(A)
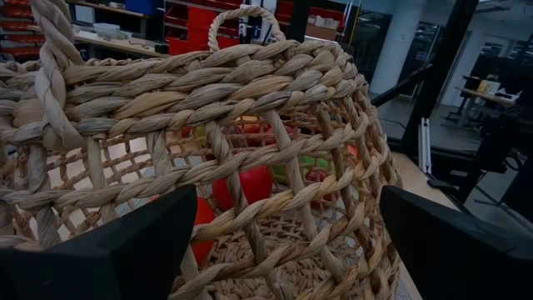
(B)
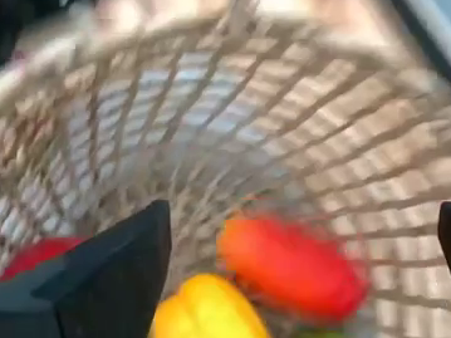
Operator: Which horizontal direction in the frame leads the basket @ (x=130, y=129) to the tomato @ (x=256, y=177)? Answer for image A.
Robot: right
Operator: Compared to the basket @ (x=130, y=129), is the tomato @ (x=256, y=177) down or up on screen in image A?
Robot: down
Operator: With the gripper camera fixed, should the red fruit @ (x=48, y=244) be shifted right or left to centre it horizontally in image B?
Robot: right
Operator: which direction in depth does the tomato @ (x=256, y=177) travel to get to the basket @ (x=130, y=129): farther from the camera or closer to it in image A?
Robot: closer
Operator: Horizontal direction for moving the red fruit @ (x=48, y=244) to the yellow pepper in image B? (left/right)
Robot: right
